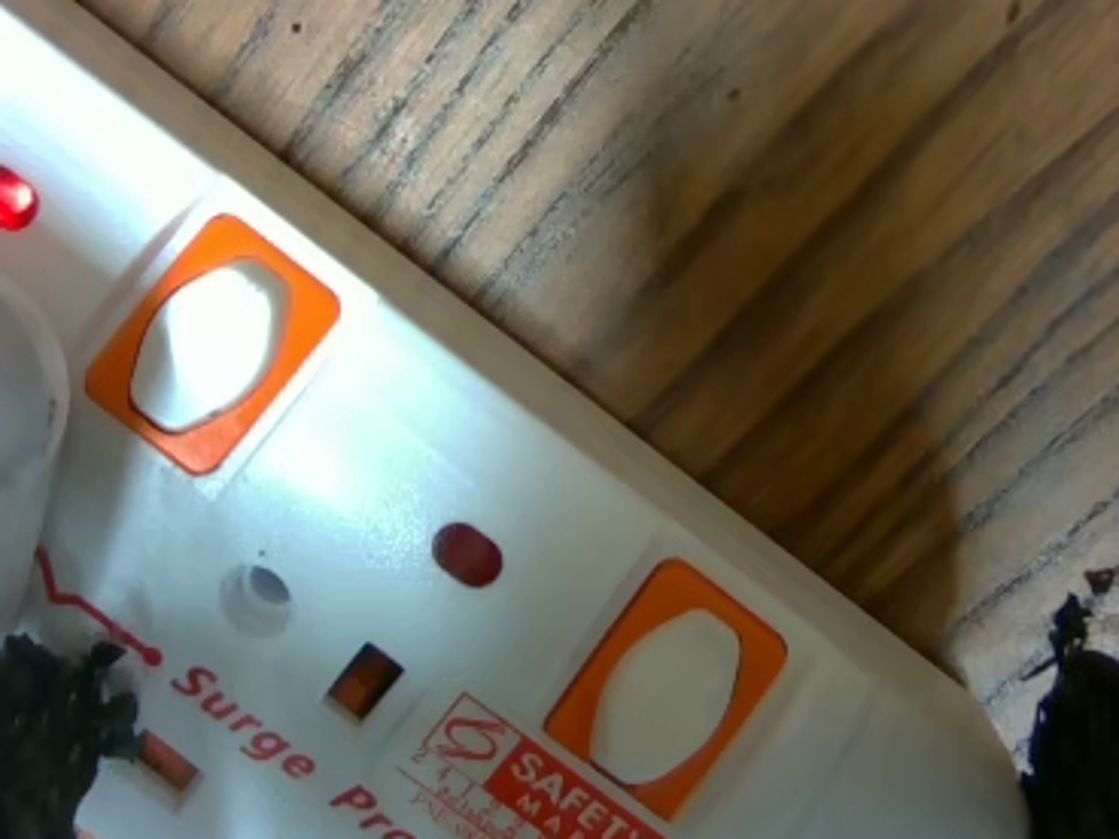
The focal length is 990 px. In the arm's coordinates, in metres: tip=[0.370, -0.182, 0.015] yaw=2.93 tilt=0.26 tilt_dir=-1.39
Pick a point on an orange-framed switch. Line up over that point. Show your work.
Orange-framed switch: at (676, 603)
Going straight down, the gripper lands at: (567, 707)
Gap right in the picture ≈ 0.010 m
Gap up in the picture ≈ 0.009 m
Picture right, in the arm's axes = (cos(yaw), sin(yaw)) = (cos(2.93), sin(2.93)) = (-0.978, 0.210)
Picture up, in the arm's axes = (-sin(yaw), cos(yaw)) = (-0.210, -0.978)
Move = gap right * picture right + gap up * picture up = 0.010 * (-0.978, 0.210) + 0.009 * (-0.210, -0.978) = (-0.012, -0.007) m
Goal = tip + move = (0.370, -0.182) + (-0.012, -0.007) = (0.358, -0.189) m
Length of the move = sqrt((-0.012)^2 + (-0.007)^2) = 0.014 m
Lined up before moving (within 0.02 m)? 0.014 < 0.02, so yes
